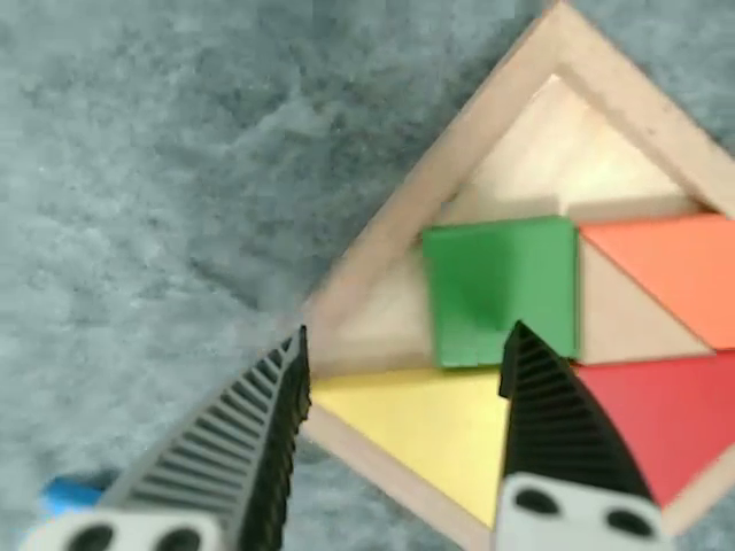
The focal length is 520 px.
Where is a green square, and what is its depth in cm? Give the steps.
Location: (500, 287)
Endpoints: (429, 299), (579, 285)
Size in pixels = sqrt((579 - 429)^2 + (299 - 285)^2) = 151 px
True size ≈ 3.4 cm
Distance from the camera = focal length * true size / size in pixels = 520 * 3.4 / 151 = 11.7 cm
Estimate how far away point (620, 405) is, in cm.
13.0
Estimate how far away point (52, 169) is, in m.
0.107
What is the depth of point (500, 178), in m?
0.118
